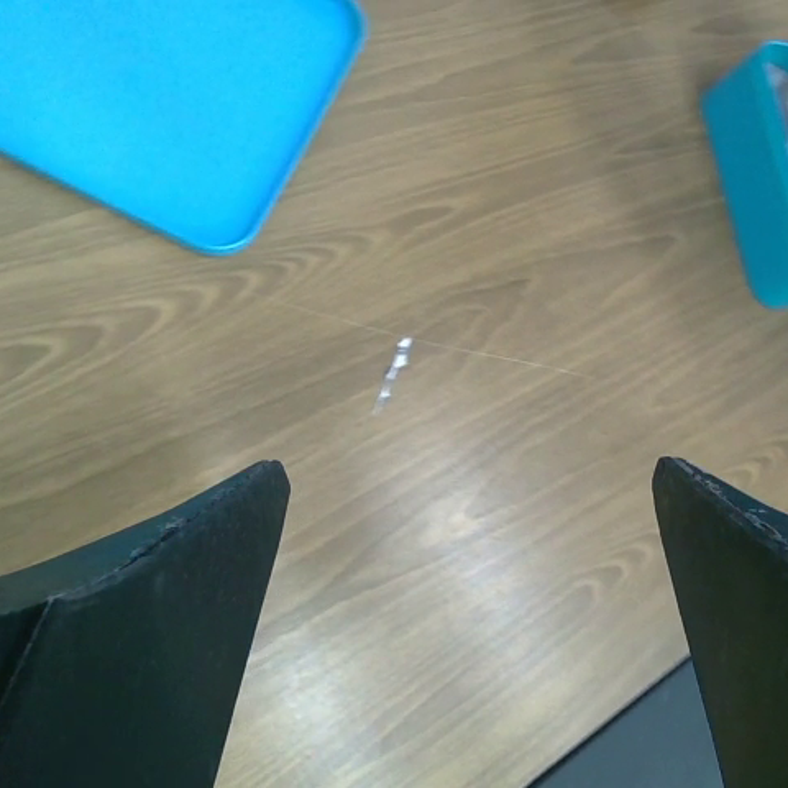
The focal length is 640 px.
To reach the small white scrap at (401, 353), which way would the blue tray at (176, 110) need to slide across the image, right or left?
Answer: Right
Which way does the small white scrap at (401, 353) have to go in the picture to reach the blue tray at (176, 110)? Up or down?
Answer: Up
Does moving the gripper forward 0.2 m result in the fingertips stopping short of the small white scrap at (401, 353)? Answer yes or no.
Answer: No
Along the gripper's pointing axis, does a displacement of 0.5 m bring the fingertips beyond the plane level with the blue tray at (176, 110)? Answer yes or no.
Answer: Yes
